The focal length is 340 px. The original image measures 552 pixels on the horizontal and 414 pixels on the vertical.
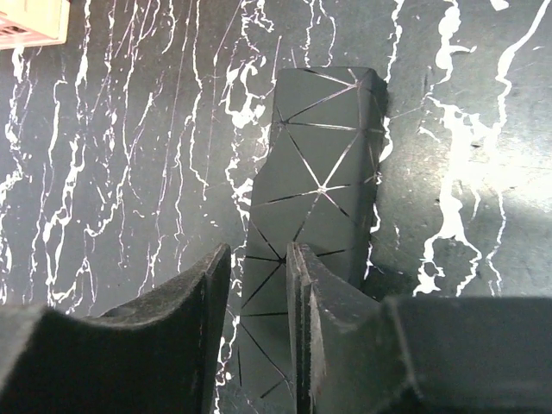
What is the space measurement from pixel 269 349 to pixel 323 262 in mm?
51

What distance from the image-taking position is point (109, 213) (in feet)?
0.943

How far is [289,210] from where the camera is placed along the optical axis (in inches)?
6.21

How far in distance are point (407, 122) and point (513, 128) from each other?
0.147ft

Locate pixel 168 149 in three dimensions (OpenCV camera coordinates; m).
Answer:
(-0.080, -0.045, 0.252)

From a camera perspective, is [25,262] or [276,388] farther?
[25,262]

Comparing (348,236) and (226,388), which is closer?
(348,236)

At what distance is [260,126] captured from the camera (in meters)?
0.212

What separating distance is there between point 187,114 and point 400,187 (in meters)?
0.156

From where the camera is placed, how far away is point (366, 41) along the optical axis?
0.585 feet

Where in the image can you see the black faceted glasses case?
(319, 190)

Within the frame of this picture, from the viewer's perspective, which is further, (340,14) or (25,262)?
(25,262)

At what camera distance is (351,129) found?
14.7 centimetres

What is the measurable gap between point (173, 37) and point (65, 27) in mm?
149

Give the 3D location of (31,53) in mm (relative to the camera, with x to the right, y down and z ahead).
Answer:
(-258, -164, 353)

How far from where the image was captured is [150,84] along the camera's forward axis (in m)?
0.262

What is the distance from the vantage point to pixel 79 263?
309mm

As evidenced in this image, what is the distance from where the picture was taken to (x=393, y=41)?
0.562ft
